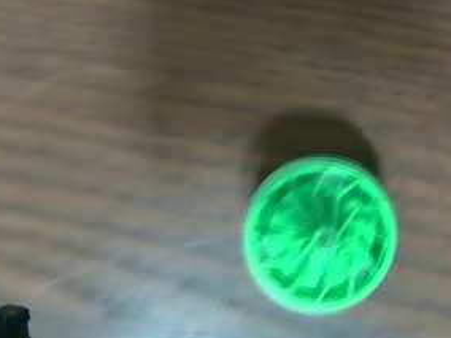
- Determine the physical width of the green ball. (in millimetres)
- Roughly 51 mm
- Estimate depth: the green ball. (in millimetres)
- Roughly 171 mm
